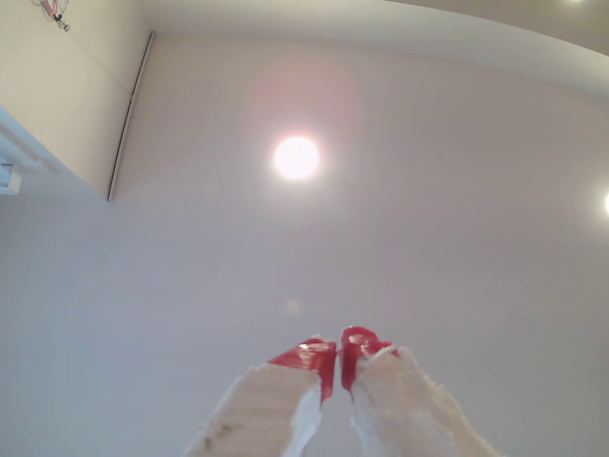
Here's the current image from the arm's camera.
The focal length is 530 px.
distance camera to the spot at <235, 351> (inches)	36.5
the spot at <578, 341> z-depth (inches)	35.9
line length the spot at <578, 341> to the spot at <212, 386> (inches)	29.1
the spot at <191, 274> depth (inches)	37.6
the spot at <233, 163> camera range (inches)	39.1
